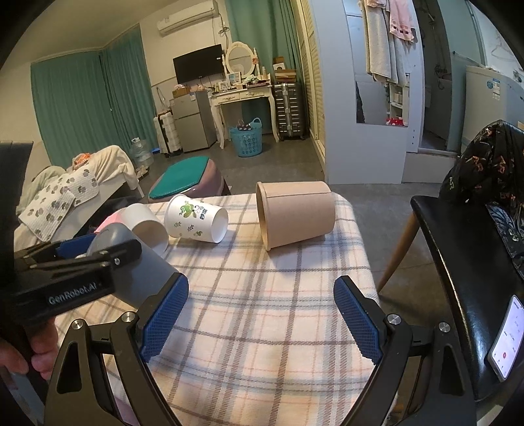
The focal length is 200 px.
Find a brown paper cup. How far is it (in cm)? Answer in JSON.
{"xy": [295, 212], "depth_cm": 23.0}
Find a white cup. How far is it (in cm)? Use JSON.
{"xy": [188, 218], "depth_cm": 27.6}
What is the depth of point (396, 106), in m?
0.949
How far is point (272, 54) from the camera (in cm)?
192.6
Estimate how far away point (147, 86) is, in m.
2.345
